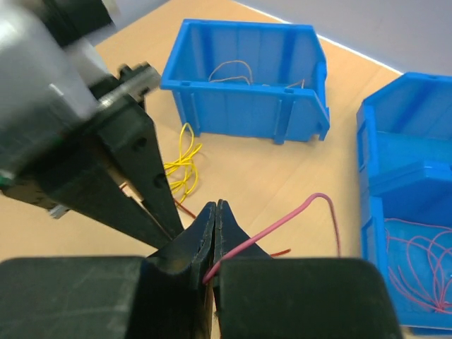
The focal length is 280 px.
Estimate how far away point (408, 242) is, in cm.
35.8
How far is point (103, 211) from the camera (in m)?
0.129
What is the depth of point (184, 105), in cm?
39.3
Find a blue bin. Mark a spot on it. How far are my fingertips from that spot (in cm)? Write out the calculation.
Where the fingertips would meet: pixel (217, 207), depth ≈ 14.9 cm
Blue bin: pixel (283, 54), depth ≈ 46.1 cm
Ahead = object depth - fingertip depth = 46.1 - 14.9 = 31.2 cm
Right of the fingertips ≈ 9.8 cm
Down from the fingertips ≈ -21.3 cm
Straight-line distance = sqrt(ahead^2 + right^2 + down^2) = sqrt(31.2^2 + 9.8^2 + (-21.3)^2) = 39.0 cm
